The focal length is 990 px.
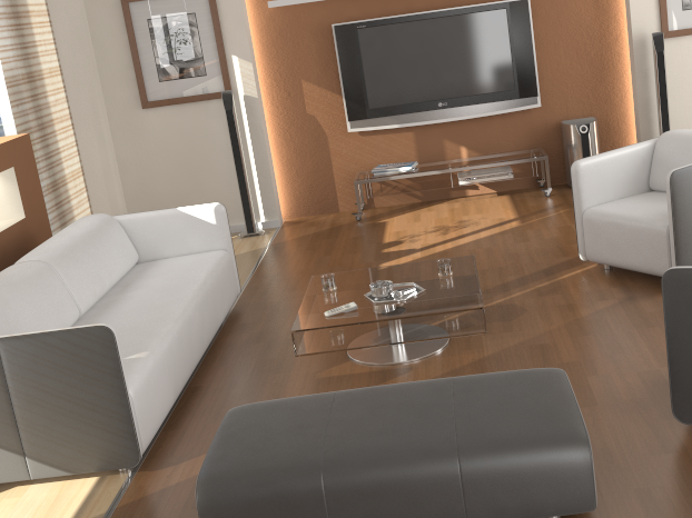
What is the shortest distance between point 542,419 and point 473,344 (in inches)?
67.2

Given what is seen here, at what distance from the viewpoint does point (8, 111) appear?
269 inches

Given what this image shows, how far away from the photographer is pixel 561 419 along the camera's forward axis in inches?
126

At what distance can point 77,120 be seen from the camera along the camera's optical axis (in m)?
7.39

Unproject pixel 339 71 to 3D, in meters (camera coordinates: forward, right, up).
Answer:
(7.97, -0.05, 1.52)

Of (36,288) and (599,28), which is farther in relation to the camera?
(599,28)

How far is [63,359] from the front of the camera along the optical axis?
395 cm

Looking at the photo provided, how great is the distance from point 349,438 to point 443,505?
0.38 m

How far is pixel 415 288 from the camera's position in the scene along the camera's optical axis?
4.90 meters

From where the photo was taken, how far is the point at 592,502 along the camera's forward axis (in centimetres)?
312

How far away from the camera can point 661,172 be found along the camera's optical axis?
5.79 meters

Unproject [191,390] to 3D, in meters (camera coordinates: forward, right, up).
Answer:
(4.91, -0.75, -0.64)

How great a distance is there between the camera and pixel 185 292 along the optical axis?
5.20 metres

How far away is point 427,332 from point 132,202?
4.25m

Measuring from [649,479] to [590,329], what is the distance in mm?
1521

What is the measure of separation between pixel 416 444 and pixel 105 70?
18.4 feet

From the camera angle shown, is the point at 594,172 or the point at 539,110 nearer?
the point at 594,172

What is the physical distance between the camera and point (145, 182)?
322 inches

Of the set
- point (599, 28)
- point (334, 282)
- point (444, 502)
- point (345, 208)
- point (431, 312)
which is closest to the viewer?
point (444, 502)

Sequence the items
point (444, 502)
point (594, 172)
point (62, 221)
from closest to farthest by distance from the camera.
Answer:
1. point (444, 502)
2. point (594, 172)
3. point (62, 221)

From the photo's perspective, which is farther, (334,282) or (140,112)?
(140,112)

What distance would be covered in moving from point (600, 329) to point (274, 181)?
395 cm

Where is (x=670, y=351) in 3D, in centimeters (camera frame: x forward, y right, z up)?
(358, 119, -34)
